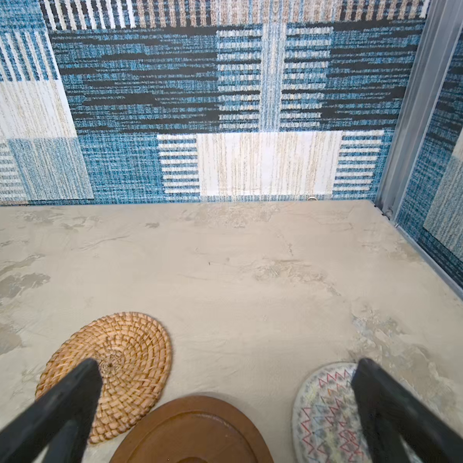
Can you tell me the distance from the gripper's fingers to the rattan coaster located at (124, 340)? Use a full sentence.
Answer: The distance from the fingertips to the rattan coaster located at (124, 340) is 0.180 m.
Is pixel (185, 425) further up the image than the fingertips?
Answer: No.
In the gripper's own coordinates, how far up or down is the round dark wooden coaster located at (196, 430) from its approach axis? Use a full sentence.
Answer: The up/down move of the end effector in its own frame that lines it up with the round dark wooden coaster located at (196, 430) is 0.112 m down.
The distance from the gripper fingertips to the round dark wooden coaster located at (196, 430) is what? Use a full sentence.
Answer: The distance from the fingertips to the round dark wooden coaster located at (196, 430) is 0.121 m.
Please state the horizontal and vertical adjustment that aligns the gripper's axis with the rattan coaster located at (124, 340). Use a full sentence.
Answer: The sideways and vertical offset from the gripper's axis to the rattan coaster located at (124, 340) is 0.092 m left and 0.107 m down.
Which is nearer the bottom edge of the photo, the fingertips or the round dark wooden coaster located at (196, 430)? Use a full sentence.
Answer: The round dark wooden coaster located at (196, 430) is nearer the bottom of the photo than the fingertips.
